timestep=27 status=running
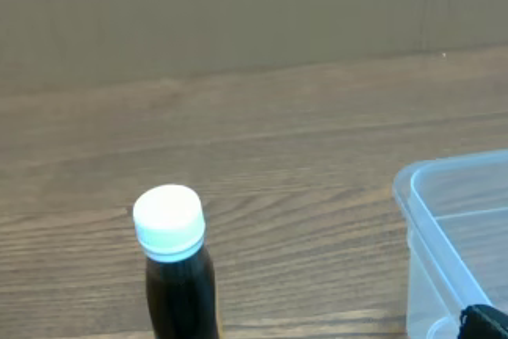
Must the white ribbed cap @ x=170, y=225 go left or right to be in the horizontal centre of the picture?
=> right
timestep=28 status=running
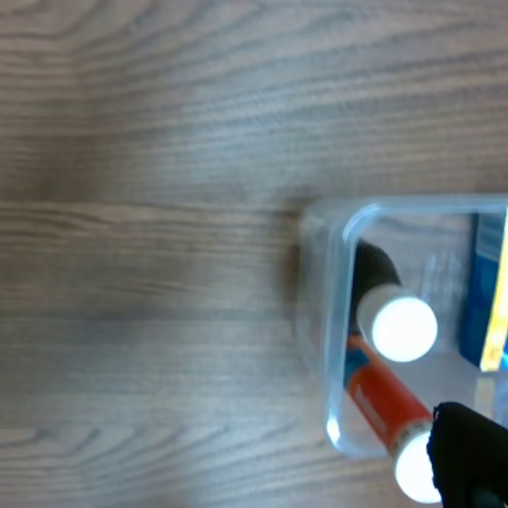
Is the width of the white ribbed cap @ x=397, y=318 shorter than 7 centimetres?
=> yes
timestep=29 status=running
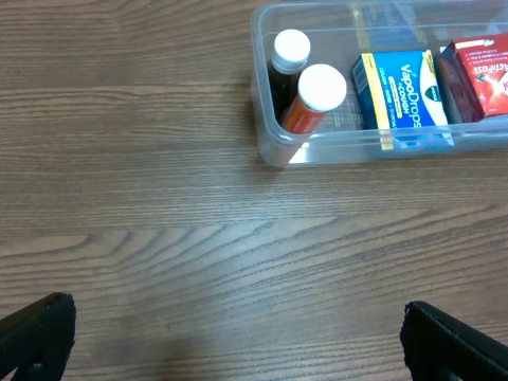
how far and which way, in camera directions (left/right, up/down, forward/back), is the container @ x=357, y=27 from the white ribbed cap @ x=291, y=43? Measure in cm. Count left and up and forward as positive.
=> (-7, +4, +6)
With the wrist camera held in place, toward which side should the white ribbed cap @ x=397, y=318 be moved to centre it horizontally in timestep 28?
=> left
